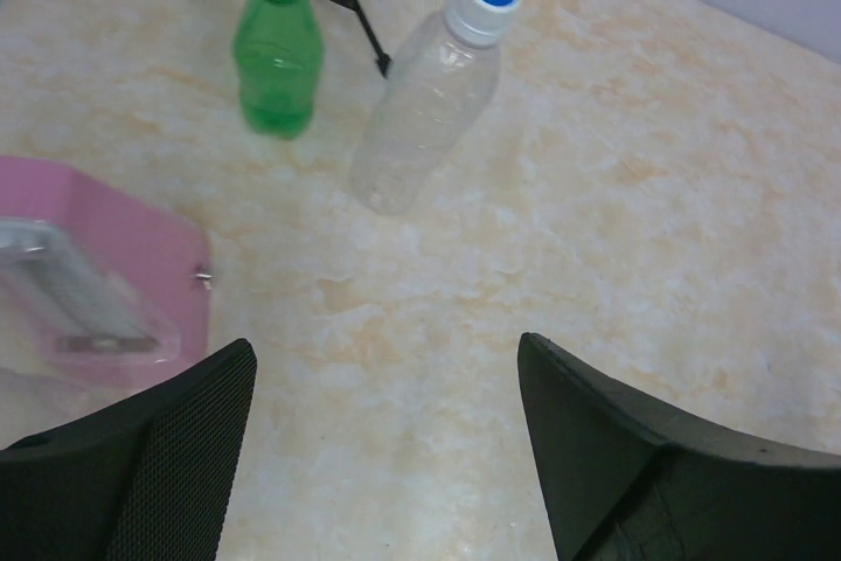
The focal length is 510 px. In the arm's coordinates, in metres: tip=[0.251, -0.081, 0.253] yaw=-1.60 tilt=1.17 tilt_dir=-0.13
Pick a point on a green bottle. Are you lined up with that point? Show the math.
Green bottle: at (278, 49)
Where the gripper would land, going straight down: (312, 397)
Error right in the picture ≈ -0.041 m
Error up in the picture ≈ 0.205 m
Picture right, in the arm's axes = (cos(yaw), sin(yaw)) = (cos(-1.60), sin(-1.60)) = (-0.029, -1.000)
Picture up, in the arm's axes = (-sin(yaw), cos(yaw)) = (1.000, -0.029)
Move = error right × picture right + error up × picture up = -0.041 × (-0.029, -1.000) + 0.205 × (1.000, -0.029) = (0.206, 0.035) m
Goal = tip + move = (0.251, -0.081) + (0.206, 0.035) = (0.457, -0.046) m
Length of the move = √(0.206² + 0.035²) = 0.209 m
Lined up (within 0.02 m)? 0.209 ≥ 0.02, so no
